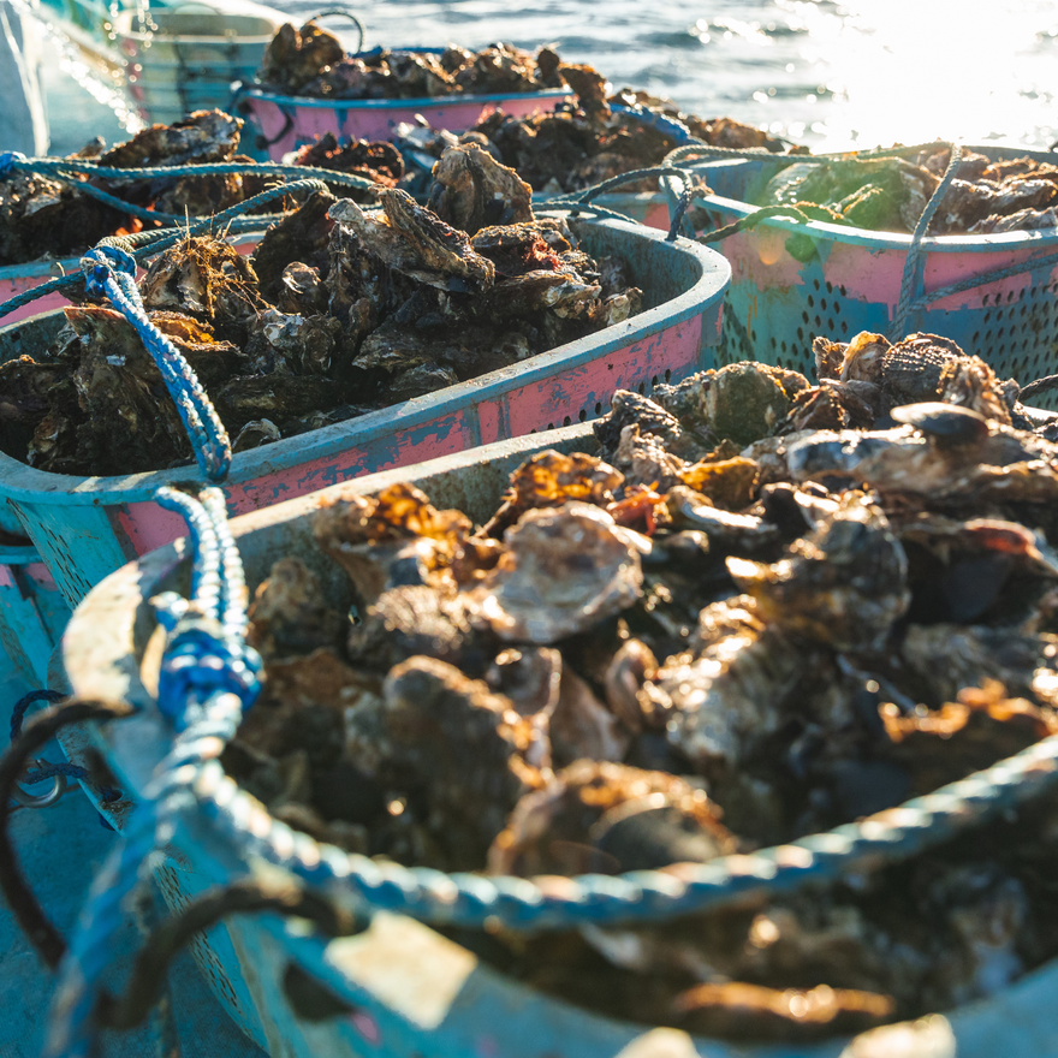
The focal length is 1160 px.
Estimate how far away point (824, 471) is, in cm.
68.3
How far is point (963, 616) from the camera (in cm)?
63.0
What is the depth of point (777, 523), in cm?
68.6
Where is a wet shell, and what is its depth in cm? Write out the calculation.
Position in the image: (560, 575)
Edge pixels: (482, 618), (628, 536)
Size in the image = √((628 − 482)² + (618 − 536)²) = 167 px
True size ≈ 9.3 cm
Distance = focal length × true size / size in the image = 1160 × 9.3 / 167 = 64.6 cm
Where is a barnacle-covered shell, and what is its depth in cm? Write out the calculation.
Position in the image: (608, 825)
Edge pixels: (495, 839), (717, 815)
Size in the image = √((717 − 495)² + (839 − 815)²) = 223 px
True size ≈ 10.4 cm
Distance = focal length × true size / size in the image = 1160 × 10.4 / 223 = 54.1 cm
